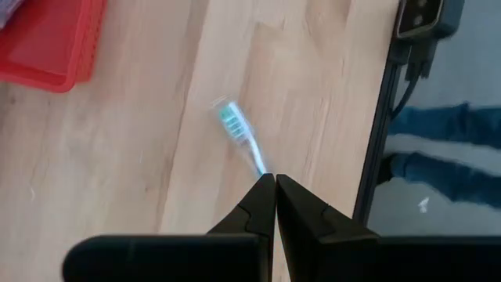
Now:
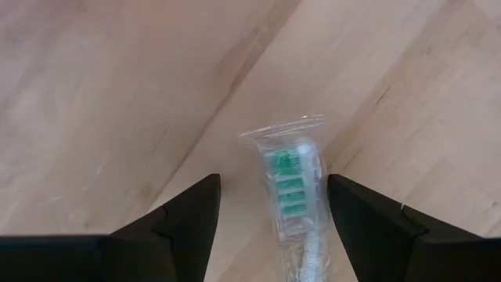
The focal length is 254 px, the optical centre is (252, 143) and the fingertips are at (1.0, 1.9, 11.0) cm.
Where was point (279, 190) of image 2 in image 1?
[228, 125]
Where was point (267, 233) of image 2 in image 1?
[230, 156]
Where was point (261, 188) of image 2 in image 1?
[218, 134]
